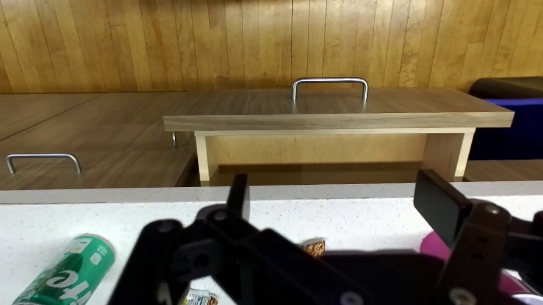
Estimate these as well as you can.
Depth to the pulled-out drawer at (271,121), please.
0.379 meters
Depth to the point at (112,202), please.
0.368 meters
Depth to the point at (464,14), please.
1.079 meters
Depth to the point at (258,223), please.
0.380 meters
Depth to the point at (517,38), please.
1.107 meters
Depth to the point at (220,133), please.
0.396 meters
